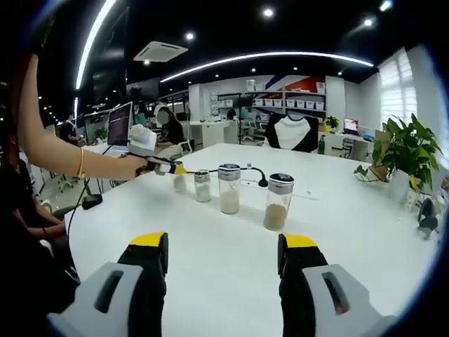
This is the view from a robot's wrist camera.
Question: Approaching the potted plant at (x=331, y=121) to sweep it apart from the laptop at (x=119, y=126): come at it from the right or left, in camera terms?
Answer: left

Question: Using a depth slice that isolates whichever of the laptop at (x=119, y=126) and the seasoning bottle at (x=228, y=171) is nearer, would the slice contain the seasoning bottle at (x=228, y=171)?
Answer: yes

Question: To stretch a string straight from the camera to one object, which needs the longer string, the laptop at (x=119, y=126) or the seasoning bottle at (x=228, y=171)?
Answer: the laptop

Question: Looking at this photo's reflection in a mirror, which side of the picture is the laptop at (x=119, y=126) on, right or left?
Answer: right

Question: To guide a person at the camera from the seasoning bottle at (x=228, y=171) to the potted plant at (x=331, y=121), do I say go left or right?
Answer: right

